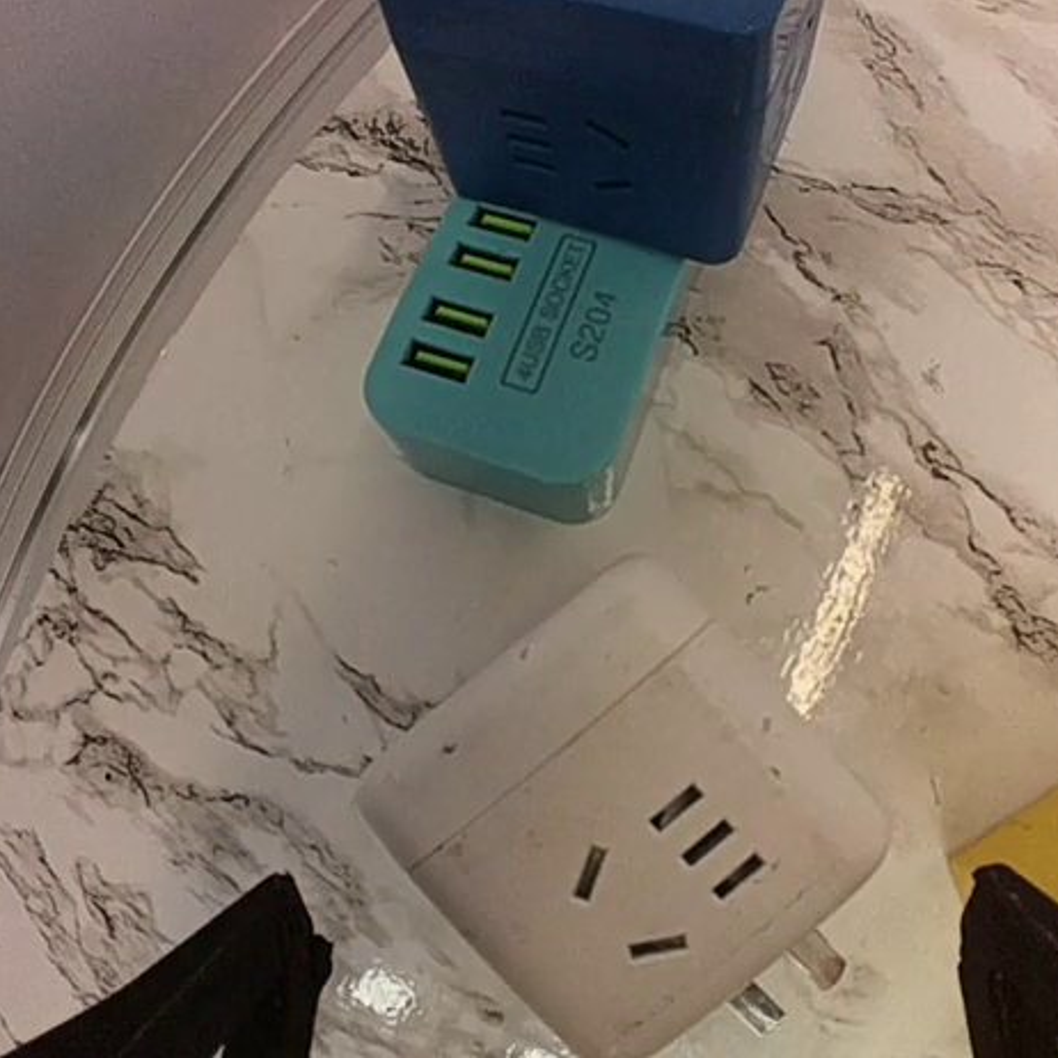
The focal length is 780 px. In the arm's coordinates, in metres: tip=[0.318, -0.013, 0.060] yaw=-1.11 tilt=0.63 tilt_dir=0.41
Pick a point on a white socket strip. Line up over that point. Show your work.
White socket strip: pixel (619, 811)
Spot straight below the gripper: (638, 926)
Error right in the image ≈ -0.002 m
Error up in the image ≈ 0.017 m
Image right, in the arm's axes = (cos(yaw), sin(yaw)) = (cos(-1.11), sin(-1.11)) = (0.445, -0.896)
Image up, in the arm's axes = (-sin(yaw), cos(yaw)) = (0.896, 0.445)
Move = error right × image right + error up × image up = -0.002 × (0.445, -0.896) + 0.017 × (0.896, 0.445) = (0.014, 0.009) m
Target = tip + move = (0.318, -0.013) + (0.014, 0.009) = (0.332, -0.004) m
Distance to move = √(0.014² + 0.009²) = 0.017 m
Lined up to begin with (within 0.02 m)? 0.017 < 0.02, so yes
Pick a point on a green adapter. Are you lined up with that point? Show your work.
Green adapter: pixel (516, 360)
Spot straight below the gripper: (638, 926)
Error right in the image ≈ -0.019 m
Error up in the image ≈ 0.090 m
Image right, in the arm's axes = (cos(yaw), sin(yaw)) = (cos(-1.11), sin(-1.11)) = (0.445, -0.896)
Image up, in the arm's axes = (-sin(yaw), cos(yaw)) = (0.896, 0.445)
Move = error right × image right + error up × image up = -0.019 × (0.445, -0.896) + 0.090 × (0.896, 0.445) = (0.072, 0.057) m
Target = tip + move = (0.318, -0.013) + (0.072, 0.057) = (0.390, 0.044) m
Distance to move = √(0.072² + 0.057²) = 0.092 m
Lined up (within 0.02 m)? 0.092 ≥ 0.02, so no
